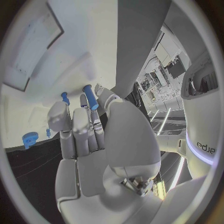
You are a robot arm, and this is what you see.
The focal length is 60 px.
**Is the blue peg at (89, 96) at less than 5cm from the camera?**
No

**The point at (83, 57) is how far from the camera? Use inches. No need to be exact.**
~3in

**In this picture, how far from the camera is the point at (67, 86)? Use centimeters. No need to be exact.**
~10cm

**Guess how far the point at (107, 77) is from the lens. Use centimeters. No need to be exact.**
~16cm

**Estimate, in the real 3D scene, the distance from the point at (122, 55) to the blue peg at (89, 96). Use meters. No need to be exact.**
~0.11m

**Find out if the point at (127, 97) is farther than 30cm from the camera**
Yes

